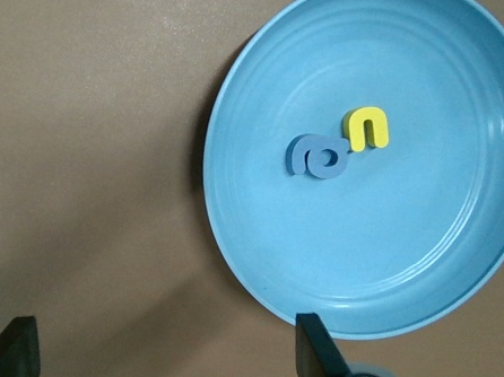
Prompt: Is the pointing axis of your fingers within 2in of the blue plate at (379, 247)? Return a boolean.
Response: false

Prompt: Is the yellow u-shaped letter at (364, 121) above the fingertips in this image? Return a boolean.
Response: true

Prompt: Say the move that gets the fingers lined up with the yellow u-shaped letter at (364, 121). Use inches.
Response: right 4.2in, up 2.9in

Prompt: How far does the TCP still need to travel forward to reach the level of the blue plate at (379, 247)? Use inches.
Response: 3.8in

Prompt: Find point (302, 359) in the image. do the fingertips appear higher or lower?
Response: higher

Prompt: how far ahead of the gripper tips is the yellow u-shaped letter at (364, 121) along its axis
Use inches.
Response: 3.6in

